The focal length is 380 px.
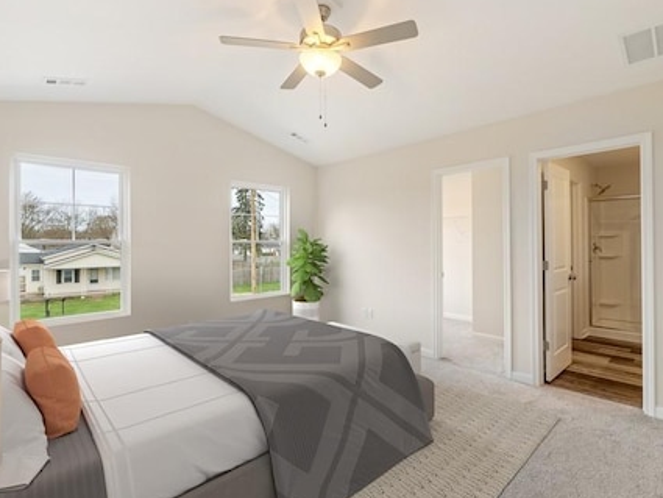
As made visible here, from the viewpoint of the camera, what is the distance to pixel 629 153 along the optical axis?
4.56 m

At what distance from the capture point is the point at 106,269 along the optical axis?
13.1 feet

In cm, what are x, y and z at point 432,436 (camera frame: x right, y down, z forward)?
(68, 124, 255)

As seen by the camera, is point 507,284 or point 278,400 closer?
point 278,400

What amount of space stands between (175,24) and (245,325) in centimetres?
222

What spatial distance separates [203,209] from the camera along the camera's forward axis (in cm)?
451

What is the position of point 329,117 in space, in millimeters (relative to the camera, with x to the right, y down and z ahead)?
(-8, -1438, 4131)

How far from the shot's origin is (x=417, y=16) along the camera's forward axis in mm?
2397

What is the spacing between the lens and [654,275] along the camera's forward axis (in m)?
2.79

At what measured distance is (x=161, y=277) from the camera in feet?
13.9

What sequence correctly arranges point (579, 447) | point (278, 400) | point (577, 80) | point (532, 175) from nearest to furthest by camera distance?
point (278, 400) < point (579, 447) < point (577, 80) < point (532, 175)

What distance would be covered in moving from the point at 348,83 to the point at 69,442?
322 cm

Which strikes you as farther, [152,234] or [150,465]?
[152,234]

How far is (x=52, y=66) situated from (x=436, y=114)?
320 centimetres

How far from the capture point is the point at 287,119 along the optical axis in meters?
4.30

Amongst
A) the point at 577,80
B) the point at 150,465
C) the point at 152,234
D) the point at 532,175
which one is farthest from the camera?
the point at 152,234

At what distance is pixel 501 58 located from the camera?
274cm

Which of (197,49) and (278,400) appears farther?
(197,49)

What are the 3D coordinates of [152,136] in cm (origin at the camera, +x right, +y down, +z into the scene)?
(-191, -121, 412)

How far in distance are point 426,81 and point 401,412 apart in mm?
2586

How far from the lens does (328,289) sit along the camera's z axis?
219 inches

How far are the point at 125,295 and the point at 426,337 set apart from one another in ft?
10.8

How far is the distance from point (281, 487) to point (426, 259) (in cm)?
305
